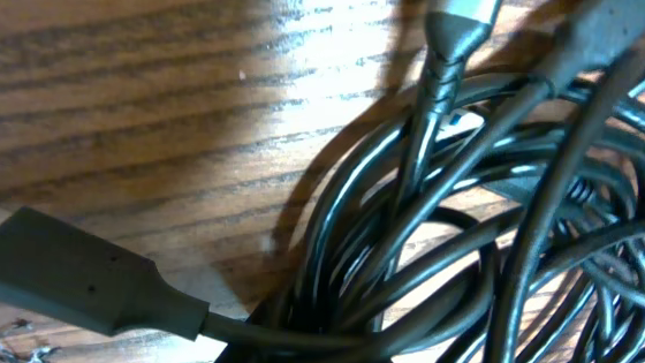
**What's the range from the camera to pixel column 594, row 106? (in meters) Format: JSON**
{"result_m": 0.071}

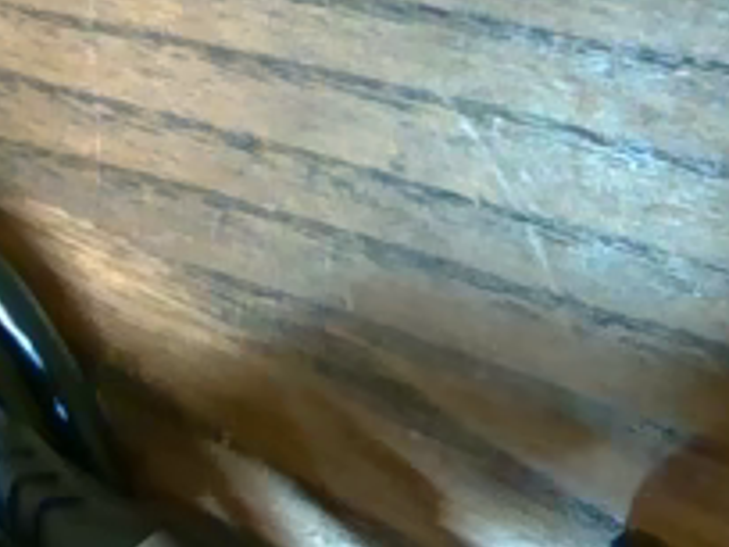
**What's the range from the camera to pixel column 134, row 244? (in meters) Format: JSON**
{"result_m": 0.113}

